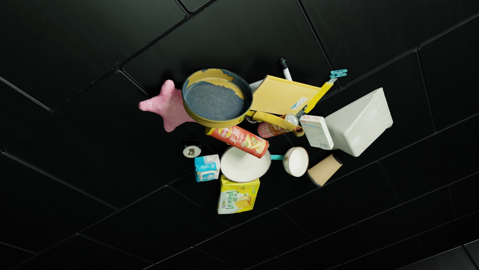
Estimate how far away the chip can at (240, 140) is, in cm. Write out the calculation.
Edge pixels: (206, 127), (265, 153)
Physical size across the line of sight ≈ 21.6 cm
Size in the image = √((265 - 206)² + (153 - 127)²) = 64 px
Focal length ≈ 340 px
Distance from the camera = focal length · physical size / size in the image = 340 · 21.6 / 64 = 114.8 cm
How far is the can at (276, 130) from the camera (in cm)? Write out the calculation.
Edge pixels: (258, 133), (298, 119)
Physical size across the line of sight ≈ 13.9 cm
Size in the image = √((298 - 258)² + (133 - 119)²) = 42 px
Distance from the camera = focal length · physical size / size in the image = 340 · 13.9 / 42 = 112.5 cm
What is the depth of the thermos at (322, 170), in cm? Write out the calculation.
Edge pixels: (335, 156), (312, 181)
Physical size across the line of sight ≈ 13.8 cm
Size in the image = √((335 - 312)² + (181 - 156)²) = 34 px
Distance from the camera = focal length · physical size / size in the image = 340 · 13.8 / 34 = 138.0 cm
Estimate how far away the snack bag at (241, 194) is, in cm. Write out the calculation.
Edge pixels: (219, 194), (256, 194)
Physical size across the line of sight ≈ 15.4 cm
Size in the image = 256 - 219 = 37 px
Distance from the camera = focal length · physical size / size in the image = 340 · 15.4 / 37 = 141.5 cm
